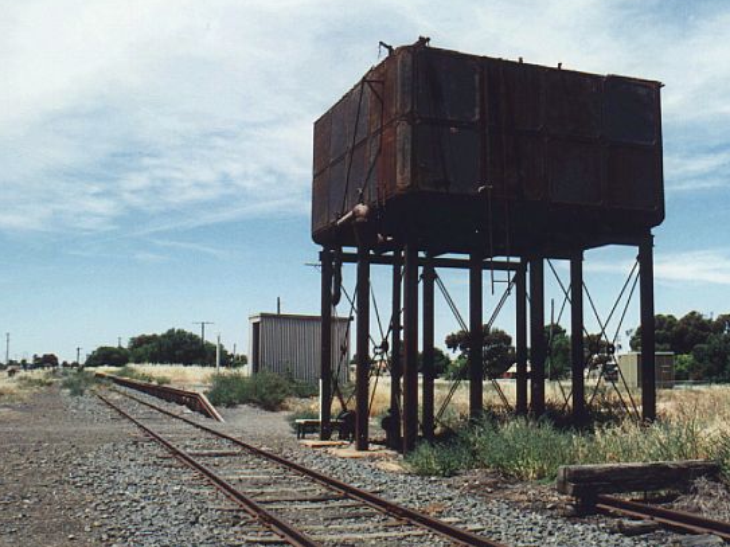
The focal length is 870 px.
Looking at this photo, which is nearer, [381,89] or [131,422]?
[381,89]

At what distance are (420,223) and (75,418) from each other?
54.6 ft

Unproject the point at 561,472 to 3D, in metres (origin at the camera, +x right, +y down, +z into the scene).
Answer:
(2.31, 2.34, 10.21)

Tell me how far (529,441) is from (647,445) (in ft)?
5.69

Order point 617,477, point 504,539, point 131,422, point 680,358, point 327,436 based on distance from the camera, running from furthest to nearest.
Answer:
point 680,358 > point 131,422 > point 327,436 > point 617,477 > point 504,539

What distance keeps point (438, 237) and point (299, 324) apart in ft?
85.4

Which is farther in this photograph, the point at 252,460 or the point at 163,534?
the point at 252,460

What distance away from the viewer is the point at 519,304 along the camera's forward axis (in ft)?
62.5

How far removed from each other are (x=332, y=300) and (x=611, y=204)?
21.6 ft

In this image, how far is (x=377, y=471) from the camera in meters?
14.1

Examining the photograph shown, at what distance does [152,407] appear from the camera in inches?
1332

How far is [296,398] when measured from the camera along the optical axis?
3594 cm

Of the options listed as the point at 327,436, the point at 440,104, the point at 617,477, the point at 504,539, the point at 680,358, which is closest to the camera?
the point at 504,539

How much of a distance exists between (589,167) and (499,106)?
6.87ft

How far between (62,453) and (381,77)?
31.5 ft

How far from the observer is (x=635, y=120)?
55.7 ft

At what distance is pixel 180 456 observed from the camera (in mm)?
15842

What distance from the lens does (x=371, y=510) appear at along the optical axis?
10.4 meters

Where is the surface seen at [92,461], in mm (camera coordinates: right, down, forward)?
(-4875, 3362, 15705)

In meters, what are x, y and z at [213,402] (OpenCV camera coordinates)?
(-6.02, 5.11, 34.70)

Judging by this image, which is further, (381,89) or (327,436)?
(327,436)

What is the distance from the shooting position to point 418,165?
1494 cm

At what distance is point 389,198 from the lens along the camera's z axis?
1552 centimetres
